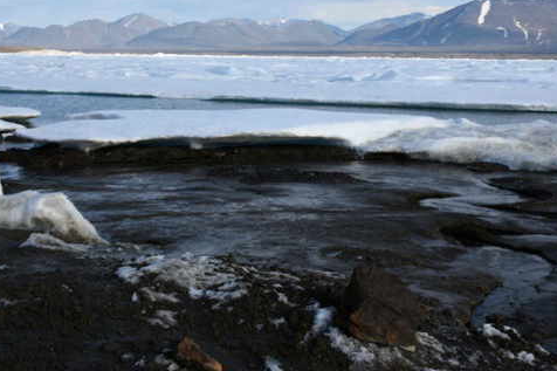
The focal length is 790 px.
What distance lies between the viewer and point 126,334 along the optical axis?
14.1ft

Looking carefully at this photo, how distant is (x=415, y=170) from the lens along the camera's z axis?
36.9 ft

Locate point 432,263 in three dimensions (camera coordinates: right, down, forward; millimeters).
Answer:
(1192, 607, 6105)

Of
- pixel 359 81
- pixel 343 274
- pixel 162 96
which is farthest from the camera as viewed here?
pixel 359 81

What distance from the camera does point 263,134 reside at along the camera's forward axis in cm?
1211

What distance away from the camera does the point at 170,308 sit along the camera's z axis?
15.2 ft

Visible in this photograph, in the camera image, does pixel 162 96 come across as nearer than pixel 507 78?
Yes

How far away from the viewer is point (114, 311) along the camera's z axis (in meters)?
4.56

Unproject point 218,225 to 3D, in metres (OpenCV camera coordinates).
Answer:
(-0.56, 0.37, 7.33)

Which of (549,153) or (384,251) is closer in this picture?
(384,251)

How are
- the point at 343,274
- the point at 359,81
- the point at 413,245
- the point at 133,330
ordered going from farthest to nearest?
the point at 359,81 > the point at 413,245 > the point at 343,274 > the point at 133,330

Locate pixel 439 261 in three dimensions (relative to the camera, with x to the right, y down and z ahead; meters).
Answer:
(1.26, 0.60, 6.19)

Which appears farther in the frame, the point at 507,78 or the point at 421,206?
the point at 507,78

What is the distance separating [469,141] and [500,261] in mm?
6074

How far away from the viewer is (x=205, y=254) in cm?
612

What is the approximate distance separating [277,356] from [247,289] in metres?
0.80

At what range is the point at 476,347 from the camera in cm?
435

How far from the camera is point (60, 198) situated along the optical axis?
661cm

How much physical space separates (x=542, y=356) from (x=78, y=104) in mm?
18465

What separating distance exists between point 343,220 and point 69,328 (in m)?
3.71

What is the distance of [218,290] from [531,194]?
5652mm

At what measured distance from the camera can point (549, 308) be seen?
5.13 meters

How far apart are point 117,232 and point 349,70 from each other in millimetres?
28592
